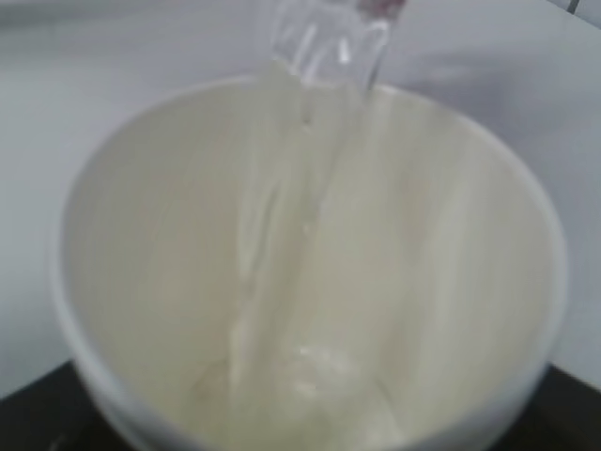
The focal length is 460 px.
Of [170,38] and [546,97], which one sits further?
[170,38]

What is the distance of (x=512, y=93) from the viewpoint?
12.15 inches

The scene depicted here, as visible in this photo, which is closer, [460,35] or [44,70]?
[44,70]

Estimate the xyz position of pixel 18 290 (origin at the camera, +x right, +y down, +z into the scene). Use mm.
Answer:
(-116, 34, 190)

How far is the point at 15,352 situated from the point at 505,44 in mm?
368

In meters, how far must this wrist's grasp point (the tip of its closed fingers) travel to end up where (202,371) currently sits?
0.040

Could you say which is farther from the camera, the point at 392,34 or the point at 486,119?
the point at 392,34

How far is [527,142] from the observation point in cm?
27.2

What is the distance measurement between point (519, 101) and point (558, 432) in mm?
285

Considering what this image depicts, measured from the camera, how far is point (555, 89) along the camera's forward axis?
313 mm

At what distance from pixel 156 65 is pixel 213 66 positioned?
0.128 feet

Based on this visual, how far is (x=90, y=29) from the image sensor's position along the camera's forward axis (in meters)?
0.355

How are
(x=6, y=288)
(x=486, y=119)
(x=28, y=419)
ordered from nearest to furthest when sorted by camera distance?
1. (x=28, y=419)
2. (x=6, y=288)
3. (x=486, y=119)

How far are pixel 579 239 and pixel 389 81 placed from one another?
0.516ft

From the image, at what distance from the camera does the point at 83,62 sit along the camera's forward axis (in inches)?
12.62

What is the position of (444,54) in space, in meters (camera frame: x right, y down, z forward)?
(0.106, -0.115, 0.345)

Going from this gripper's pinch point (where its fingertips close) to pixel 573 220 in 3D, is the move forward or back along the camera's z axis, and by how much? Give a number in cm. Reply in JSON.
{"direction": "forward", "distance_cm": 10.6}

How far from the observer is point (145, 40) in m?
0.345

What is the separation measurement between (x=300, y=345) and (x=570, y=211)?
0.534 feet

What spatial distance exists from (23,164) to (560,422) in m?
0.263

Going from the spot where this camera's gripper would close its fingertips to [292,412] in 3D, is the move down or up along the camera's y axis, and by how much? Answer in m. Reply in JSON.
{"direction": "down", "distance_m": 0.036}

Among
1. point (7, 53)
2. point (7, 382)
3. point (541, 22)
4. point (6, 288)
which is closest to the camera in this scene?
point (7, 382)

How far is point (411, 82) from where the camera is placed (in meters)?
0.316

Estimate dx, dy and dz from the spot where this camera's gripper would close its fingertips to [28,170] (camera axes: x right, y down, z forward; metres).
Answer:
(-0.141, -0.045, 0.121)

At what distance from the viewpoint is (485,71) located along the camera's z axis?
0.328 meters

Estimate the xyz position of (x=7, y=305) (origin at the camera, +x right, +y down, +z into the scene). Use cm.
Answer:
(-11.8, 3.9, 18.5)

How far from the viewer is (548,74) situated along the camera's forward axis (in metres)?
0.327
